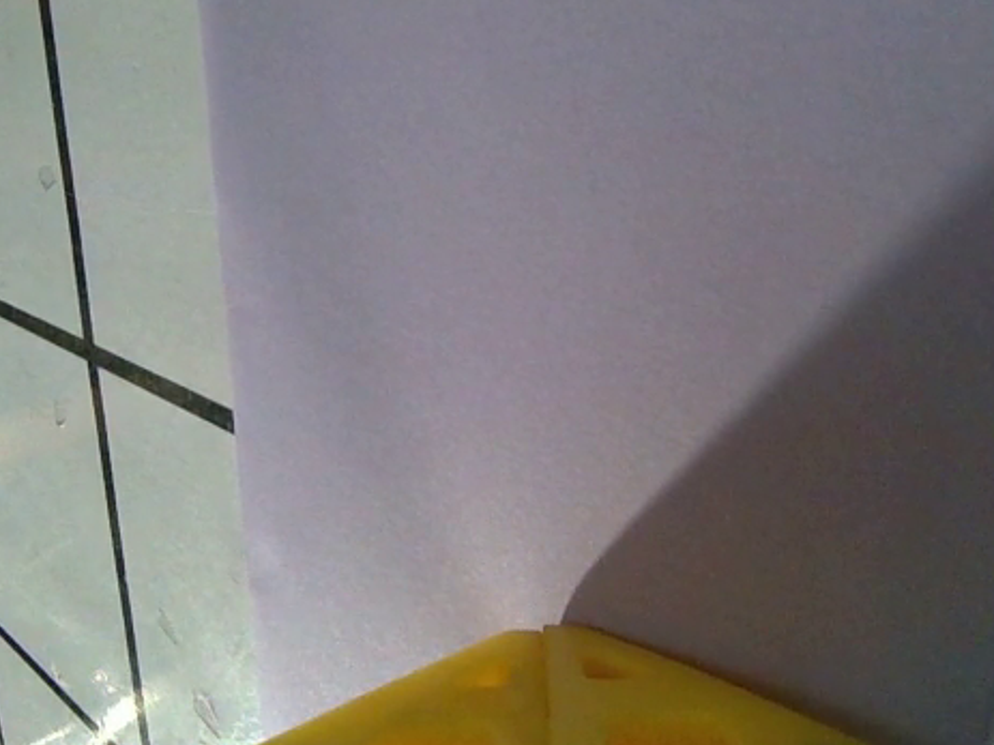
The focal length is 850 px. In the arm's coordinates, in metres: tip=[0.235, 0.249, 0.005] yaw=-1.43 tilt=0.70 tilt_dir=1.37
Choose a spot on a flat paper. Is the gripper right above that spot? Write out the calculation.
Flat paper: pixel (658, 224)
Where the gripper would land: (554, 667)
Error right in the picture ≈ 0.014 m
Error up in the picture ≈ 0.050 m
Picture right, in the arm's axes = (cos(yaw), sin(yaw)) = (cos(-1.43), sin(-1.43)) = (0.140, -0.990)
Picture up, in the arm's axes = (-sin(yaw), cos(yaw)) = (0.990, 0.140)
Move = error right × picture right + error up × picture up = 0.014 × (0.140, -0.990) + 0.050 × (0.990, 0.140) = (0.051, -0.007) m
New position = tip + move = (0.235, 0.249) + (0.051, -0.007) = (0.286, 0.242) m
Distance to move = √(0.051² + (-0.007)²) = 0.051 m
Lined up (within 0.02 m)? 0.051 ≥ 0.02, so no
